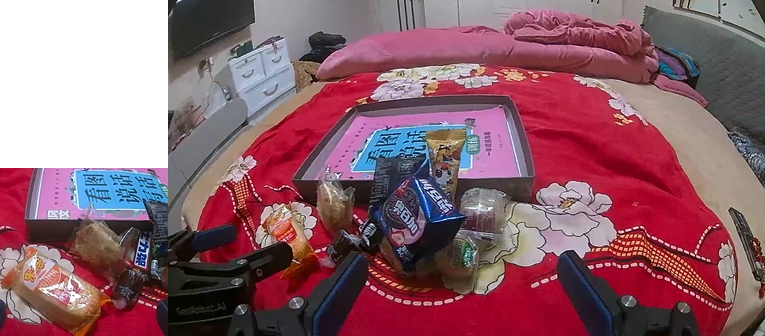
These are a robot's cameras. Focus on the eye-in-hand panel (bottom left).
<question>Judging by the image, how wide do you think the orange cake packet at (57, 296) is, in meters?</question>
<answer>Around 0.049 meters</answer>
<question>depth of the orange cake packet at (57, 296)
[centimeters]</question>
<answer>Around 15.5 centimeters</answer>
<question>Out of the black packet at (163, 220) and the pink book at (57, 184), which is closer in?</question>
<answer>The black packet</answer>
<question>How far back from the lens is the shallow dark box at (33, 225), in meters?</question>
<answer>Around 0.203 meters</answer>
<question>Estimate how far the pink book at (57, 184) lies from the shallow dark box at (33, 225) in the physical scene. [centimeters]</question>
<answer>Around 12.1 centimeters</answer>
